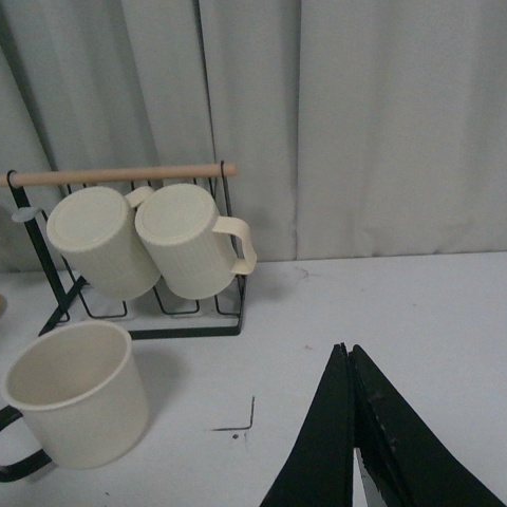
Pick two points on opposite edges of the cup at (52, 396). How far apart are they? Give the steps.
Real size ≈ 10.8 cm
Edges: (38, 339), (71, 468)
Apparent size = √((71 − 38)² + (468 − 339)²) = 133 px
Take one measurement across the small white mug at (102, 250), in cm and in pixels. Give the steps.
Real size ≈ 11.1 cm
Edges: (98, 186), (106, 294)
Apparent size = √((106 − 98)² + (294 − 186)²) = 108 px
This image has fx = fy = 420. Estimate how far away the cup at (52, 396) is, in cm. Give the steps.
Depth = focal length × real size / apparent size = 420 × 10.8 / 133 = 34.1 cm
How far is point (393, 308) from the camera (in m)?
0.51
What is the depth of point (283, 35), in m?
0.42
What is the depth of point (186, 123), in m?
0.47
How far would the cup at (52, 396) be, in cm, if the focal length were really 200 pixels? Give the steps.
Depth = focal length × real size / apparent size = 200 × 10.8 / 133 = 16.2 cm
